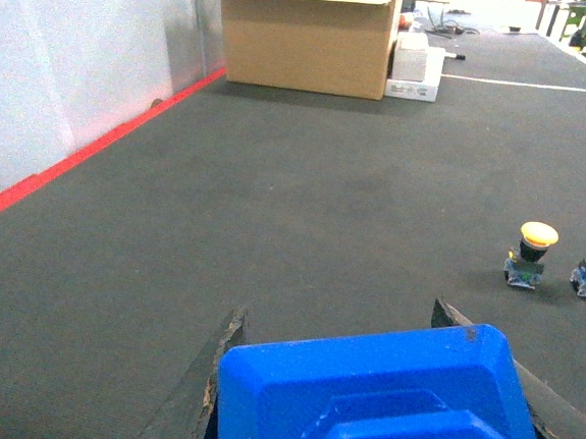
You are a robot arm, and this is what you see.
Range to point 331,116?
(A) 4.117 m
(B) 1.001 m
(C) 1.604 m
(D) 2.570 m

B

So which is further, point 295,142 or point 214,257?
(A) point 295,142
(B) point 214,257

A

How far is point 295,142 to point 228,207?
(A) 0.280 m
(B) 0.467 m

A

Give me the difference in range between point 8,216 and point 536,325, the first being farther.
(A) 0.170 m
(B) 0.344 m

A

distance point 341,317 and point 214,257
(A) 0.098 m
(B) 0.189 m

B

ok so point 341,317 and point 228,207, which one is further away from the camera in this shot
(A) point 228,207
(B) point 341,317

A

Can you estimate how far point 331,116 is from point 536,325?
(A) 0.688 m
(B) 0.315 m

A

